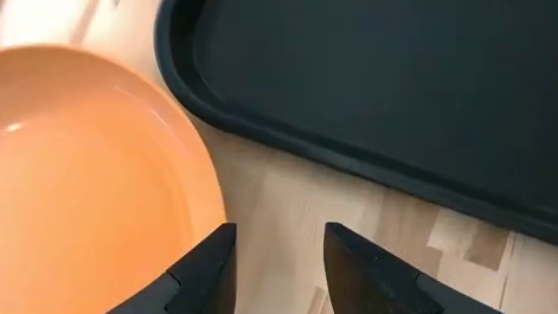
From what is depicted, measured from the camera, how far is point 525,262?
242 millimetres

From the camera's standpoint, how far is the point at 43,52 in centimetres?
23.5

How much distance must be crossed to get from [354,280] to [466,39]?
0.23 meters

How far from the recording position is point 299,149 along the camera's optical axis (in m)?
0.23

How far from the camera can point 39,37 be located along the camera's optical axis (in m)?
0.27

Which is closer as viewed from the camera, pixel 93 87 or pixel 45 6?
pixel 93 87

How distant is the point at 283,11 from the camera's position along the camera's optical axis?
269 mm

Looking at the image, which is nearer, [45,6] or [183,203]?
[183,203]

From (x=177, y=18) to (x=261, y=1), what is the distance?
60mm

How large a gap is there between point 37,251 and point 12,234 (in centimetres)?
2.2

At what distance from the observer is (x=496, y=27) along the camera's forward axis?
264mm

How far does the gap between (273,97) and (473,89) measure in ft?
0.42

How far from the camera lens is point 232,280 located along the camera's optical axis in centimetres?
9.0

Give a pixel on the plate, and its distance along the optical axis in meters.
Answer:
[34,184], 0.252 meters

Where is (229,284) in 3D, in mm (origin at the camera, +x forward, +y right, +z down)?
(84, -11, 29)

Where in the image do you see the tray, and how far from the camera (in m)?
[414,77], 0.260 m

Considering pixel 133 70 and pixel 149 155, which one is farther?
pixel 149 155

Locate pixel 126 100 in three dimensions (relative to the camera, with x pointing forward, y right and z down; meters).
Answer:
(0.248, -0.101, -0.037)

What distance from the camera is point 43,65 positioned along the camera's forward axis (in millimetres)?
241
